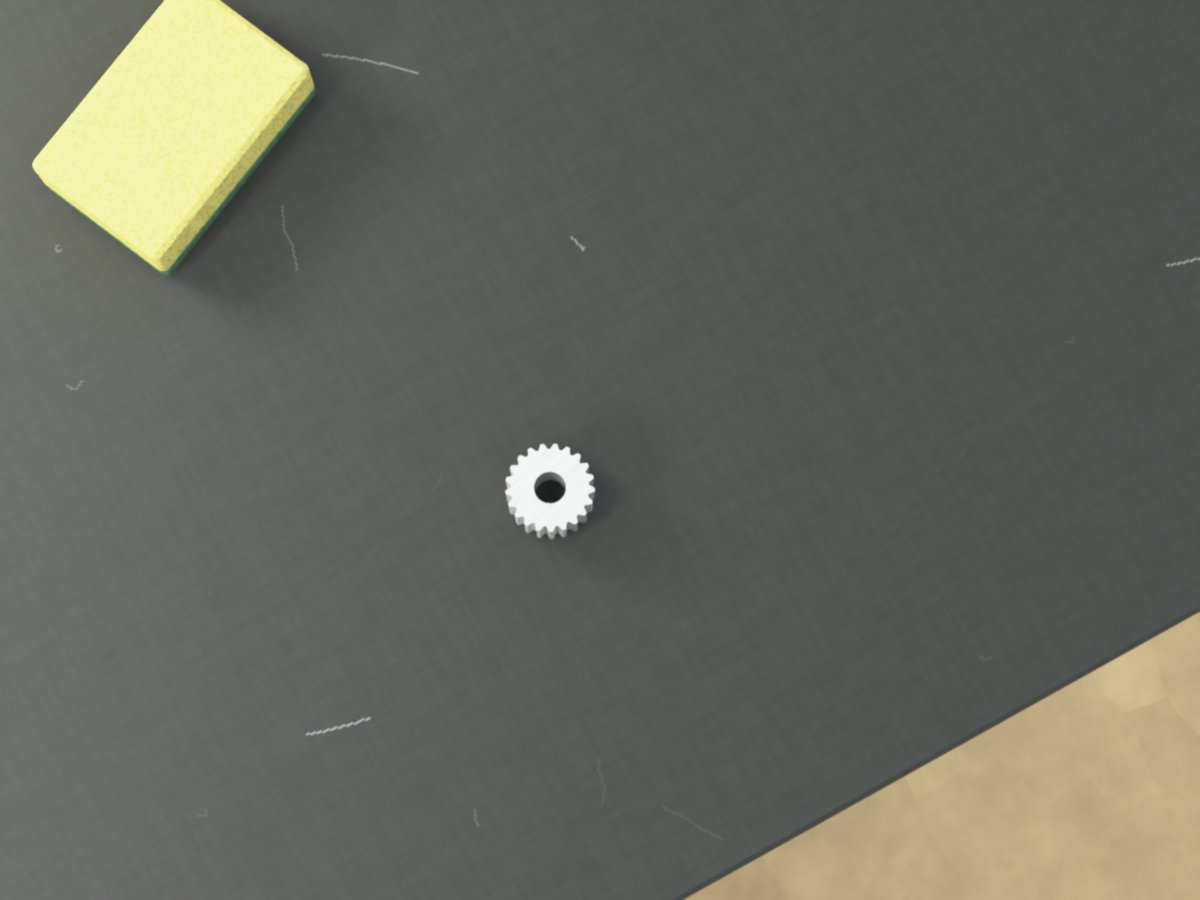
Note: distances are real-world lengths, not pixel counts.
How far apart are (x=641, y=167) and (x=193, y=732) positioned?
0.257m

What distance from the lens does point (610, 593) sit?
982 mm

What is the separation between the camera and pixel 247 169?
997mm

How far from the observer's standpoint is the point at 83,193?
975 millimetres

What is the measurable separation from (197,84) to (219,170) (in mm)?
32

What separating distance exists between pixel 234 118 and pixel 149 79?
33 millimetres

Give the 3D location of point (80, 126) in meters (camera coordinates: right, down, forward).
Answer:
(-0.183, -0.114, 0.979)

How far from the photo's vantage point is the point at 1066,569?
0.984 meters

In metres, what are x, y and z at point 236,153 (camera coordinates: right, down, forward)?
(-0.128, -0.104, 0.978)

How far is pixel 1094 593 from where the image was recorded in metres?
0.983

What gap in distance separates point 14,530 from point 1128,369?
40.1 centimetres

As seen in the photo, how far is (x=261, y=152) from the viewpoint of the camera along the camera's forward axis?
3.275 ft

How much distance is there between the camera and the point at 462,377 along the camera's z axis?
3.263ft

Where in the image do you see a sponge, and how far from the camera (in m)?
(175, 128), 0.979 m

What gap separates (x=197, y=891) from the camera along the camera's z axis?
3.167 feet
